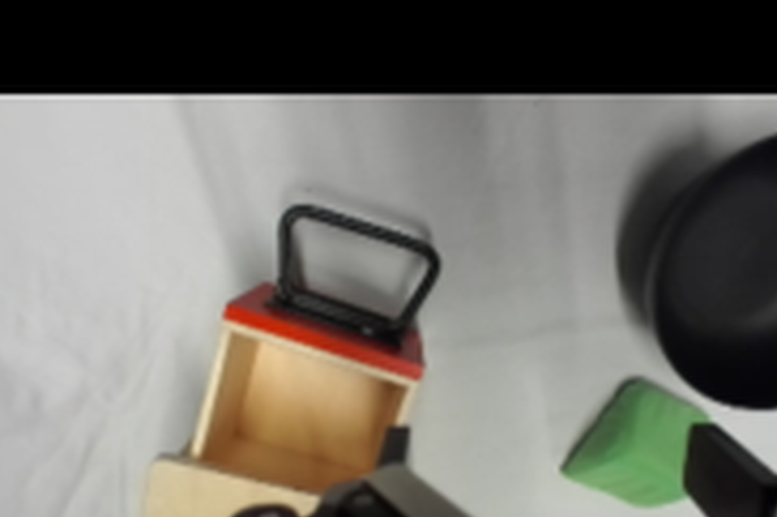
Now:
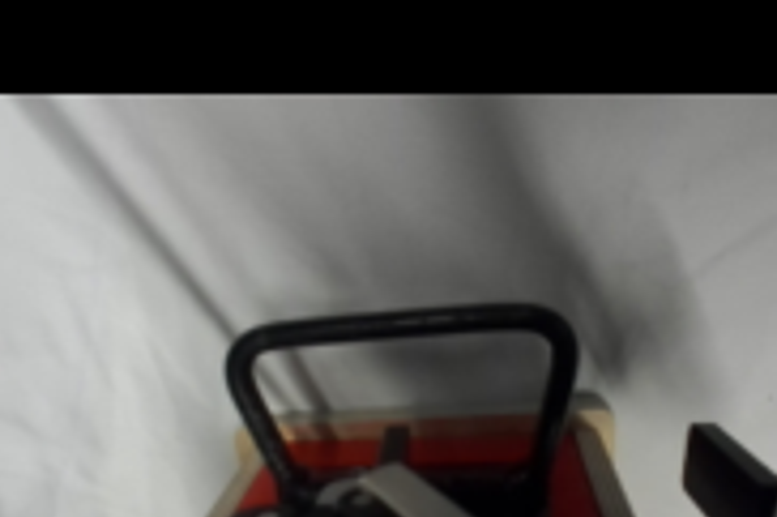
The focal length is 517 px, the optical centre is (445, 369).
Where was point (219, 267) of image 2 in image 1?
hidden
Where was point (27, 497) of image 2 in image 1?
[62, 399]
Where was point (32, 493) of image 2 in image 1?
[67, 397]
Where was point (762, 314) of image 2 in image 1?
[476, 412]
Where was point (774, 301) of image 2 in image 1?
[482, 408]
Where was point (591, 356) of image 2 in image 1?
hidden
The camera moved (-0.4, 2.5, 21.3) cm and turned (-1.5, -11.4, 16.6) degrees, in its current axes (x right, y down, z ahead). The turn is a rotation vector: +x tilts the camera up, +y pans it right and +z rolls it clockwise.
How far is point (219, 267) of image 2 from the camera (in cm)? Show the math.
Same point in image 1: hidden, so can't triangulate
Estimated depth ≈ 18.9 cm
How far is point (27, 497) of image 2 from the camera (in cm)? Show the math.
Same point in image 1: (62, 399)
Lens distortion: small
With the camera's turn undone = (62, 399) rotated by (1.5, 11.4, -16.6) degrees = (221, 465)
Parallax in x = 221 − 27 = 194 px
Pixels from centre = 221 − 445 = -224 px
Depth = (focal length × move right − pixels from centre × move ahead) ÷ parallax = (517 × (-0.4) − (-224) × 21.3) ÷ 194 = (-206.8 − (-4771.2)) ÷ 194 = 4564.4 ÷ 194 = 23.5 cm
